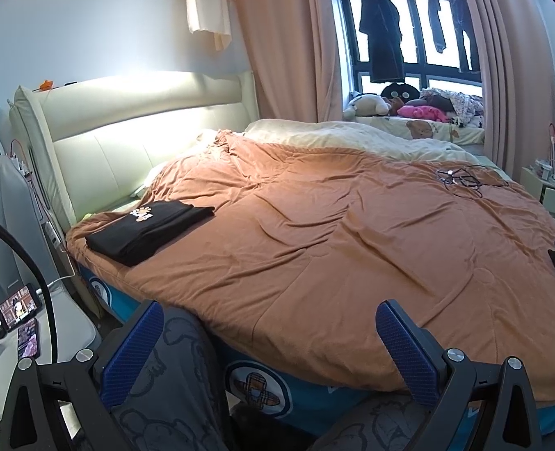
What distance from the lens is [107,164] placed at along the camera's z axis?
3.453 feet

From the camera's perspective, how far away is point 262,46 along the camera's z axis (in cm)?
167.1

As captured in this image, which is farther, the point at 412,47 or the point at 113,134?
the point at 412,47

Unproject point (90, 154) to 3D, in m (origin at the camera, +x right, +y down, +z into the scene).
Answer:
(-0.872, -0.332, 0.971)

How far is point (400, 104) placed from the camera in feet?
5.853

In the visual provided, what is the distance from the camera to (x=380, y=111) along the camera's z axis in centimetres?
175.3

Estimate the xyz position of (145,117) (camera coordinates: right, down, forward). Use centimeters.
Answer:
(-74.8, -61.7, 127.4)

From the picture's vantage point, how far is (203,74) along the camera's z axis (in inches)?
66.14

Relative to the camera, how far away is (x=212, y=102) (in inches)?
70.51

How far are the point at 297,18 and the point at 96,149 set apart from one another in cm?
156.1

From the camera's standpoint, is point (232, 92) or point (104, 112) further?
point (232, 92)

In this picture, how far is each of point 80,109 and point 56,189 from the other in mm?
408

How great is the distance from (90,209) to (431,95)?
230.0cm

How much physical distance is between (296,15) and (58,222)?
1.924 meters

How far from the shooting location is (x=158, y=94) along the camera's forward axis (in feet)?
4.400

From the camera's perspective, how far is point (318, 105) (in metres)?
1.791

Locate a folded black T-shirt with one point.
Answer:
(148, 231)

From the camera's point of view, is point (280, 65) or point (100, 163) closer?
point (100, 163)

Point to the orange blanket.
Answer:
(314, 247)
